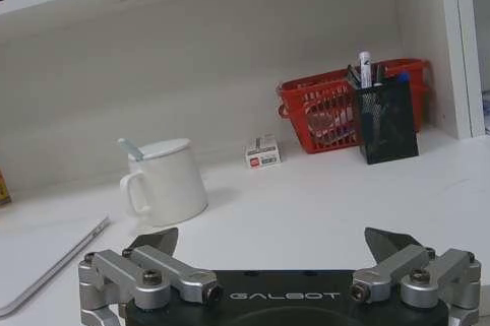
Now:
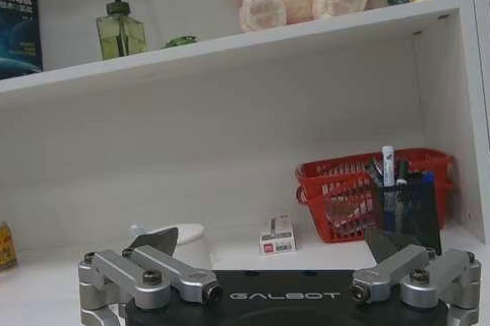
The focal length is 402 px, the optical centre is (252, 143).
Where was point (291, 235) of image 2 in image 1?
[275, 148]
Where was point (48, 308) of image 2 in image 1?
[47, 229]
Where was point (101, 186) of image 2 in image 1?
[85, 121]
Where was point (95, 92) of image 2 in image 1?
[67, 25]
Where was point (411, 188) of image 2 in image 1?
[387, 89]
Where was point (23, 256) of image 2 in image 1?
[17, 195]
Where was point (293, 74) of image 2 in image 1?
out of view
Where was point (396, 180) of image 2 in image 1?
[374, 84]
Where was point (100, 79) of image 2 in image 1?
[70, 5]
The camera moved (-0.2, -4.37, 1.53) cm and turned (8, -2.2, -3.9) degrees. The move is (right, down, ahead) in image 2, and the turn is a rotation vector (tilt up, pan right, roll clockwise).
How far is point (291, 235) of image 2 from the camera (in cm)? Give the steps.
Match in image 1: (275, 148)
Lens distortion: small
With the camera's turn undone = (275, 148) rotated by (-8, 2.2, 3.9) degrees = (289, 207)
Shift in y = 207 − 235 = -28 px
Pixels from centre = 207 − 143 = 64 px
Depth = (focal length × move down − pixels from centre × move ahead) ÷ shift = (402 × (-4.37) − 64 × 1.53) ÷ (-28) = (-1756.74 − 97.92) ÷ (-28) = -1854.66 ÷ (-28) = 66.2 cm
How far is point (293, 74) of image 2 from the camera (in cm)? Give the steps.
Match in image 1: out of view, so can't triangulate
Depth by eye ≈ 79.1 cm
